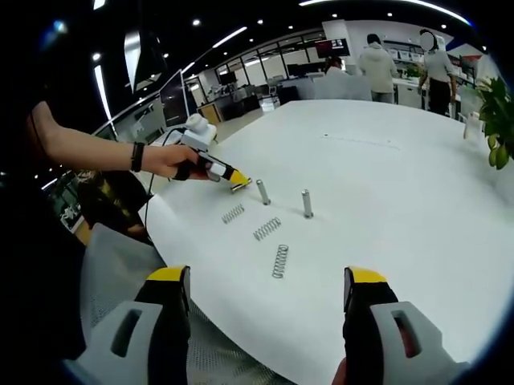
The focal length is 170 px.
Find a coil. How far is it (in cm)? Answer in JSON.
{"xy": [238, 210], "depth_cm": 36.8}
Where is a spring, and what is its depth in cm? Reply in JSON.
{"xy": [265, 230], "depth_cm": 30.5}
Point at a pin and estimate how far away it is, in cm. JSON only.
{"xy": [267, 200], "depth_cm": 35.1}
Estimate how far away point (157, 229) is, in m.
0.404
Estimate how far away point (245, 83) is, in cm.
514.1
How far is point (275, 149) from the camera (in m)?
0.543
